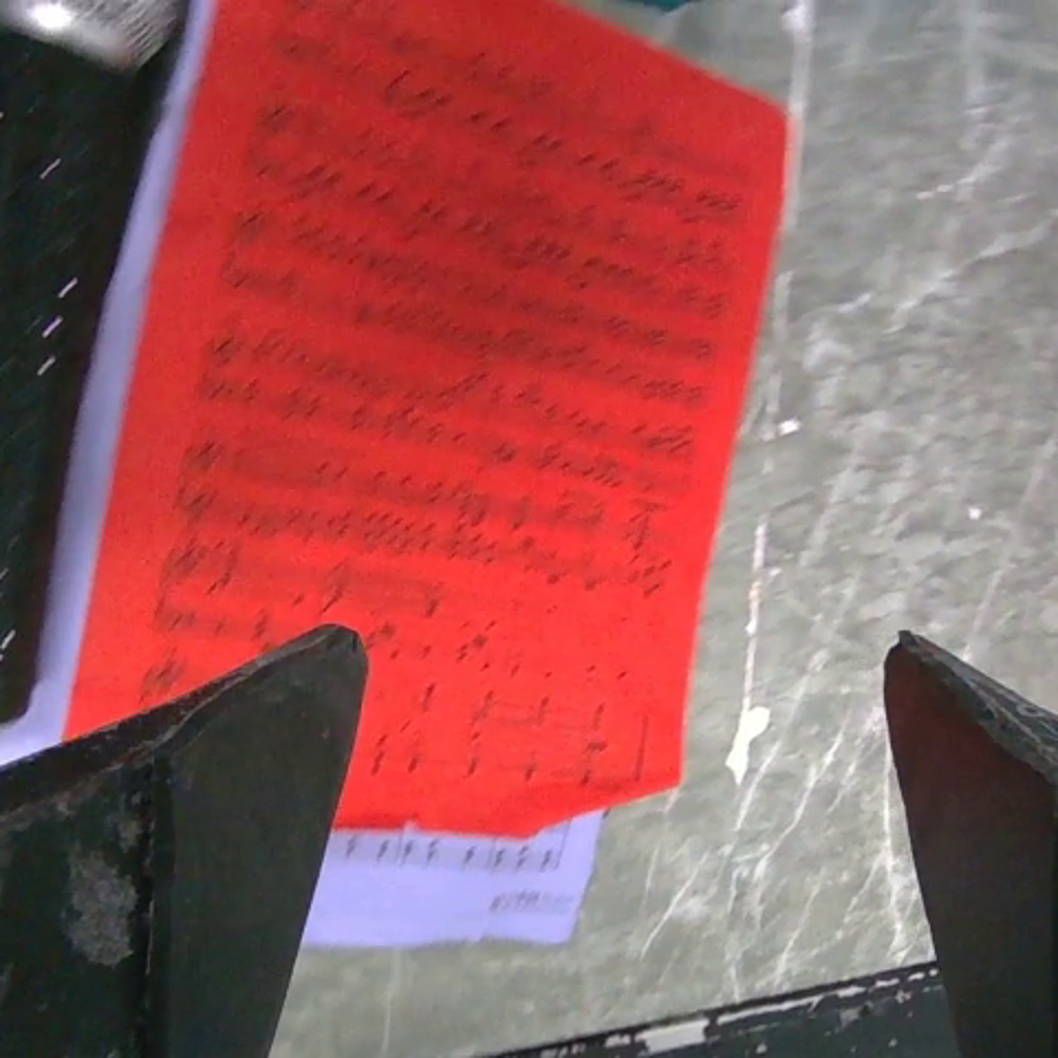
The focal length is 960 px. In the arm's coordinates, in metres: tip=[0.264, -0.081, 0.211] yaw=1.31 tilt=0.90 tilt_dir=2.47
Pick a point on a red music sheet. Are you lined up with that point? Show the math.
Red music sheet: pixel (457, 397)
Where the gripper would land if lowered vertically: (380, 539)
Offset right in the image: about 0.026 m
Offset up in the image: about 0.049 m
Image right, in the arm's axes = (cos(yaw), sin(yaw)) = (cos(1.31), sin(1.31)) = (0.258, 0.966)
Image up, in the arm's axes = (-sin(yaw), cos(yaw)) = (-0.966, 0.258)
Move = offset right * image right + offset up * image up = 0.026 * (0.258, 0.966) + 0.049 * (-0.966, 0.258) = (-0.041, 0.038) m
Target = tip + move = (0.264, -0.081) + (-0.041, 0.038) = (0.223, -0.043) m
Distance to move = sqrt((-0.041)^2 + 0.038^2) = 0.056 m
Lined up (within 0.02 m)? 0.056 >= 0.02, so no
